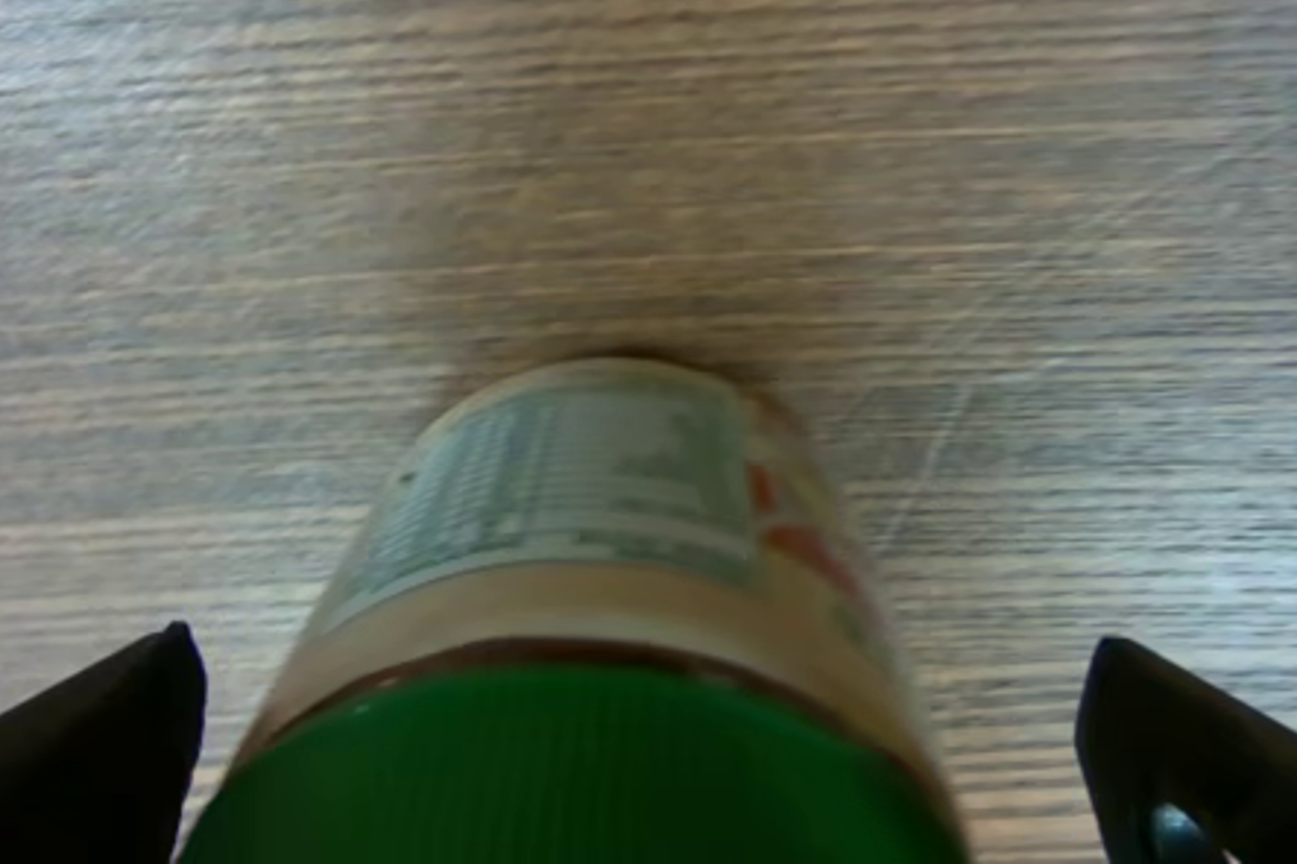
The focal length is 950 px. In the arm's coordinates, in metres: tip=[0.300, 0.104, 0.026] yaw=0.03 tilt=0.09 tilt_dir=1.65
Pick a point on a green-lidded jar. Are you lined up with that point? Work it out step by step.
Green-lidded jar: at (587, 683)
Where the gripper would land: (642, 493)
Offset right in the image ~ -0.003 m
Offset up in the image ~ 0.020 m, after correcting for the viewing angle (in raw pixels, the point is below the landing spot)
Image right, in the arm's axes = (cos(yaw), sin(yaw)) = (cos(0.03), sin(0.03)) = (1.000, 0.030)
Image up, in the arm's axes = (-sin(yaw), cos(yaw)) = (-0.030, 1.000)
Move = offset right * image right + offset up * image up = -0.003 * (1.000, 0.030) + 0.020 * (-0.030, 1.000) = (-0.004, 0.020) m
New position = tip + move = (0.300, 0.104) + (-0.004, 0.020) = (0.296, 0.124) m
Distance to move = sqrt((-0.004)**2 + 0.020**2) = 0.02040 m
Lined up (within 0.02 m)? 0.02040 >= 0.02, so no
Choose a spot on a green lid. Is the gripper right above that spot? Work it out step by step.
Green lid: at (516, 762)
Where the gripper would land: (642, 493)
Offset right in the image ~ -0.007 m
Offset up in the image ~ 0.018 m, after correcting for the viewing angle (in raw pixels, the point is below the landing spot)
Image right, in the arm's axes = (cos(yaw), sin(yaw)) = (cos(0.03), sin(0.03)) = (1.000, 0.030)
Image up, in the arm's axes = (-sin(yaw), cos(yaw)) = (-0.030, 1.000)
Move = offset right * image right + offset up * image up = -0.007 * (1.000, 0.030) + 0.018 * (-0.030, 1.000) = (-0.008, 0.018) m
New position = tip + move = (0.300, 0.104) + (-0.008, 0.018) = (0.292, 0.122) m
Distance to move = sqrt((-0.008)**2 + 0.018**2) = 0.01970 m
Lined up (within 0.02 m)? 0.01970 < 0.02, so yes
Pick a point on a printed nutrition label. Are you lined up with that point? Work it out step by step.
Printed nutrition label: at (587, 470)
Where the gripper would land: (642, 493)
Offset right in the image ~ -0.004 m
Offset up in the image ~ 0.021 m
Image right, in the arm's axes = (cos(yaw), sin(yaw)) = (cos(0.03), sin(0.03)) = (1.000, 0.030)
Image up, in the arm's axes = (-sin(yaw), cos(yaw)) = (-0.030, 1.000)
Move = offset right * image right + offset up * image up = -0.004 * (1.000, 0.030) + 0.021 * (-0.030, 1.000) = (-0.005, 0.021) m
New position = tip + move = (0.300, 0.104) + (-0.005, 0.021) = (0.295, 0.125) m
Distance to move = sqrt((-0.005)**2 + 0.021**2) = 0.022 m
Lined up (within 0.02 m)? 0.022 >= 0.02, so no
